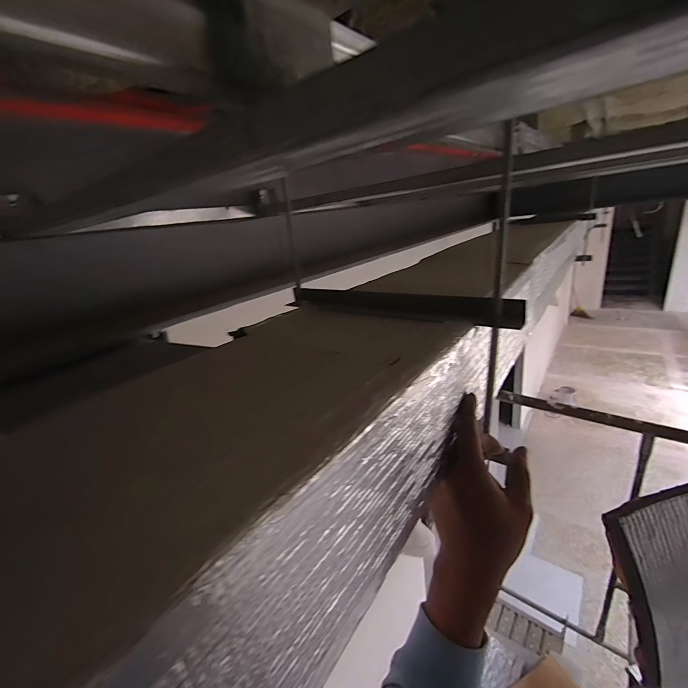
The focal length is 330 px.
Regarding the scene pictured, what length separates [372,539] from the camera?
0.220 m

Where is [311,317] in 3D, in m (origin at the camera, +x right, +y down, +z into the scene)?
(-0.040, -0.032, 0.410)

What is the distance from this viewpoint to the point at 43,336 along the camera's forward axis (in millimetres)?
612

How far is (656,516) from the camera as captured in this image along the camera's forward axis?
304mm

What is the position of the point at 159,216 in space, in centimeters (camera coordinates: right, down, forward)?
(-31.3, -21.7, 56.9)

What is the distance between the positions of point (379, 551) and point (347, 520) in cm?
5.9

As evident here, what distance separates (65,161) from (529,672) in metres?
2.052

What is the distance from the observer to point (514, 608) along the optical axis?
151.7 centimetres

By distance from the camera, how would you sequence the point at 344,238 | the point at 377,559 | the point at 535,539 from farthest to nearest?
the point at 535,539 > the point at 344,238 > the point at 377,559

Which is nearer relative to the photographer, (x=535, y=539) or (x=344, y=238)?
(x=344, y=238)

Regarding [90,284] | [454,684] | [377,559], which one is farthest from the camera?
[90,284]

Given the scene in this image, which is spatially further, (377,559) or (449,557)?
(449,557)

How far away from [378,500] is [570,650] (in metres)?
2.273

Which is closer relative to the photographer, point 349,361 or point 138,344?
point 349,361

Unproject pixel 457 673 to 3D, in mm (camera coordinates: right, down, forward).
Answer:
(92, 265, 269)

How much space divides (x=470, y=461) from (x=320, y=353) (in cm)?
17.5

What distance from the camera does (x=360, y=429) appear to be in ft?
0.621

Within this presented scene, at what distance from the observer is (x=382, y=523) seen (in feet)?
0.757

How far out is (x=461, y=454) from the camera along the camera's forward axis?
0.324 metres

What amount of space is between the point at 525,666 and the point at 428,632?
5.148ft

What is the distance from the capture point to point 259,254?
2.056 feet

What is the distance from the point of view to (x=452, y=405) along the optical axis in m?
0.323

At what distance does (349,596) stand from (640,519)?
28.1cm
